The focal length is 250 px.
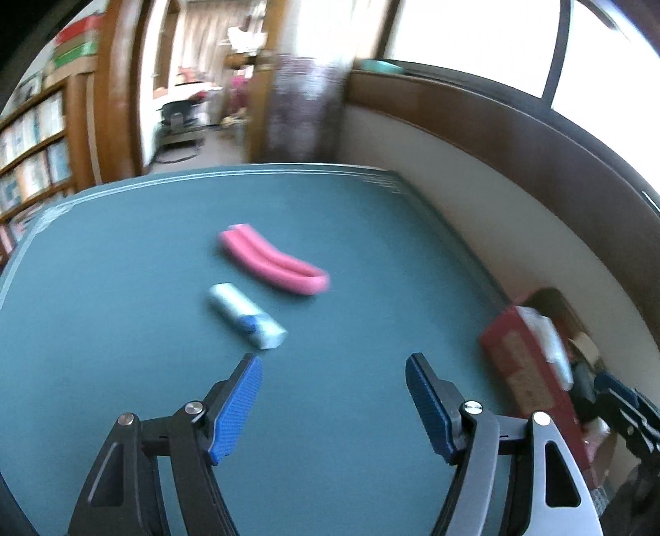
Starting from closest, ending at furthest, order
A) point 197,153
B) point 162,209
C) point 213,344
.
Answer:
point 213,344 < point 162,209 < point 197,153

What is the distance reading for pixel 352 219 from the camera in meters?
0.340

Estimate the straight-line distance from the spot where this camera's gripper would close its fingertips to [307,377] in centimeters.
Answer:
6.4

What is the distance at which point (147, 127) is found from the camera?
5.362 ft

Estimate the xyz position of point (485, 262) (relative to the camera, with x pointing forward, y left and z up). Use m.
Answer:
(0.359, -0.247, 0.043)

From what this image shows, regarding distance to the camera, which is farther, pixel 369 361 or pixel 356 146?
pixel 356 146

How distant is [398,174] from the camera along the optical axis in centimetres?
50.1

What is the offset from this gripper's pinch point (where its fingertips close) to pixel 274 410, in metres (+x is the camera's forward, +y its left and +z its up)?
(0.028, 0.041, -0.051)

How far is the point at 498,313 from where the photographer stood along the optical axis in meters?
0.281

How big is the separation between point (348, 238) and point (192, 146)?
10.682 ft

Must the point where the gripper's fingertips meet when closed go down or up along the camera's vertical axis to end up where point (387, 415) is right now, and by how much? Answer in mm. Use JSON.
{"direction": "down", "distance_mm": 62}

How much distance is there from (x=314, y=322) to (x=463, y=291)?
0.198 meters

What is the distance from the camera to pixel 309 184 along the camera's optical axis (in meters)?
0.383

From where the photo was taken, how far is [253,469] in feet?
0.418

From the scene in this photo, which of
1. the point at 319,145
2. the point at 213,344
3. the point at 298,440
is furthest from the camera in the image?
the point at 319,145

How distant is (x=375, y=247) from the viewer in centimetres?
30.9

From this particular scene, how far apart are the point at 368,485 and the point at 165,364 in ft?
0.570

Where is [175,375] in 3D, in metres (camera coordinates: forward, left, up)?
(0.155, 0.120, -0.065)

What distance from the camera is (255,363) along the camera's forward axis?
10.6cm

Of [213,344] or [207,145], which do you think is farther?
[207,145]

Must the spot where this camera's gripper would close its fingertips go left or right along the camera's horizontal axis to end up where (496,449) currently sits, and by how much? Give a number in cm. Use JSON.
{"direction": "right", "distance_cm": 4.7}

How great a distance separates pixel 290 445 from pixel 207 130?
4.059 m

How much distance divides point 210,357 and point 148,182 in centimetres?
34.3

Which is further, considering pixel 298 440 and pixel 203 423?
pixel 298 440

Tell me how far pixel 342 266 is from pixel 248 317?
122 mm

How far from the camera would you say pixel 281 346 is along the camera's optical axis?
19.5 cm

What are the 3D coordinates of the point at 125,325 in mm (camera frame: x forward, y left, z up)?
(165, 185, -33)
